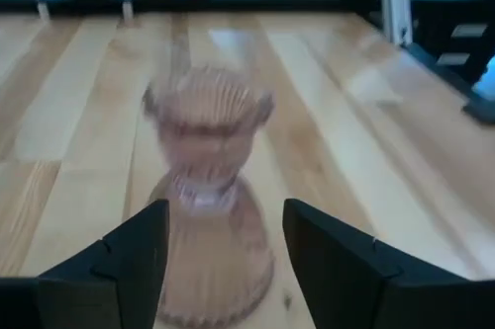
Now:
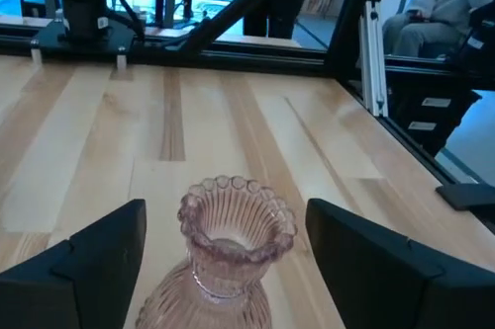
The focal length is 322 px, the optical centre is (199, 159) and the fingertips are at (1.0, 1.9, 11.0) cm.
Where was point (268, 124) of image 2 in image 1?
[282, 60]
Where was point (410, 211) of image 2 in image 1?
[432, 128]
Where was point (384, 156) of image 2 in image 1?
[405, 81]
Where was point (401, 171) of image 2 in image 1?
[423, 94]
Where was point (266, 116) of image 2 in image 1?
[279, 52]
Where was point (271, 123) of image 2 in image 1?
[285, 59]
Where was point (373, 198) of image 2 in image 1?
[392, 119]
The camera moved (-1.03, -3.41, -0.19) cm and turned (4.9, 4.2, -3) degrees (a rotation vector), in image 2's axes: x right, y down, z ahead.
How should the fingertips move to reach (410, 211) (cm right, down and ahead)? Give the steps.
Same point in image 1: (432, 128)
Lens distortion: small
Without the rotation = (432, 128) rotated by (-4.9, -4.2, 3) degrees = (398, 167)
Parallax in y = 167 - 211 = -44 px
Pixels from centre = 167 - 159 = 8 px
Depth = (focal length * move down - pixels from centre * move ahead) / parallax = (322 * (-3.41) - 8 * (-0.19)) / (-44) = (-1098.02 - (-1.52)) / (-44) = -1096.5 / (-44) = 24.9 cm
Right of the camera ≈ 16.5 cm
Down from the camera ≈ 4.1 cm
Offset = (right, down, depth) - fingertips = (16.5, 4.1, 24.9) - (1.0, 1.9, 11.0) = (15.5, 2.2, 13.9) cm
Between the fingers? no
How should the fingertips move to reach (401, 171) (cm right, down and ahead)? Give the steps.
Same point in image 1: (423, 94)
Lens distortion: small
Without the rotation = (423, 94) rotated by (-4.9, -4.2, 3) degrees = (389, 135)
Parallax in y = 135 - 171 = -36 px
Pixels from centre = 135 - 159 = -24 px
Depth = (focal length * move down - pixels from centre * move ahead) / parallax = (322 * (-3.41) - (-24) * (-0.19)) / (-36) = (-1098.02 - 4.56) / (-36) = -1102.58 / (-36) = 30.6 cm
Right of the camera ≈ 19.4 cm
Down from the camera ≈ 1.1 cm
Offset = (right, down, depth) - fingertips = (19.4, 1.1, 30.6) - (1.0, 1.9, 11.0) = (18.4, -0.8, 19.6) cm
Between the fingers? no
